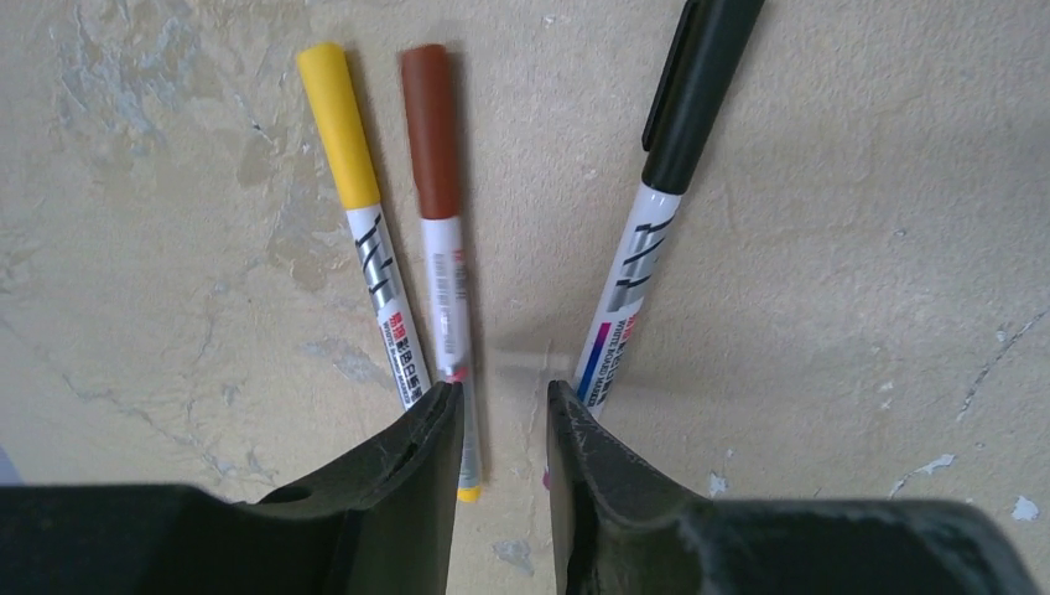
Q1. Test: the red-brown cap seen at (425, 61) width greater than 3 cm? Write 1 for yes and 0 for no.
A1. 0

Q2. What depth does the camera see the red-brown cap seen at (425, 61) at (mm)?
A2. Close to 127 mm.

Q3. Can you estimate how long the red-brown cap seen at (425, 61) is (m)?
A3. That's around 0.042 m.

